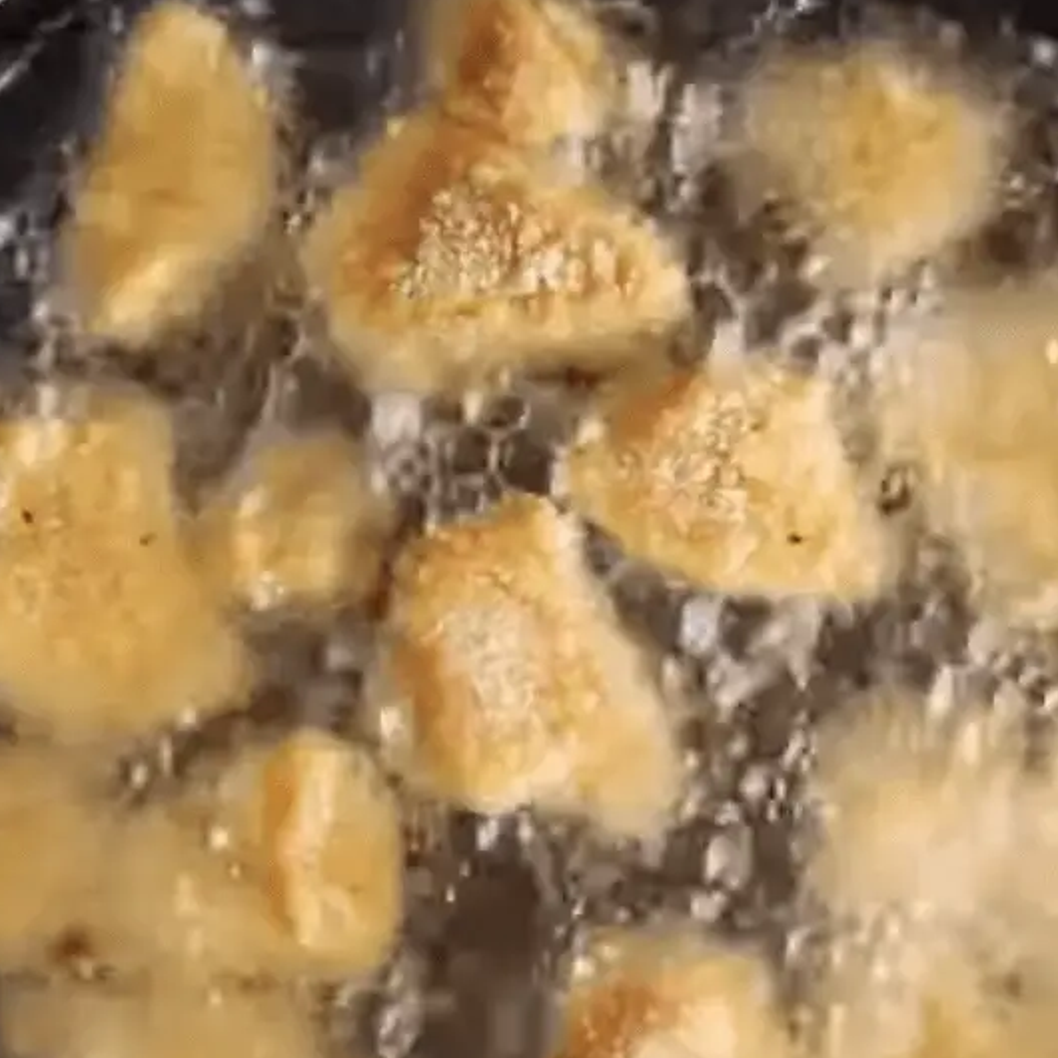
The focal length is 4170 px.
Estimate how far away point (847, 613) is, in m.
0.616
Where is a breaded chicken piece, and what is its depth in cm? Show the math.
Position in the image: (486, 268)
Edges: (308, 238), (685, 296)
Size in the image = sqrt((685 - 308)^2 + (296 - 238)^2) = 381 px
Physical size: about 5.6 cm
Depth = focal length * physical size / size in the image = 4170 * 5.6 / 381 = 61.3 cm
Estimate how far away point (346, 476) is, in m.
0.615
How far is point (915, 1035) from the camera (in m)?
0.608
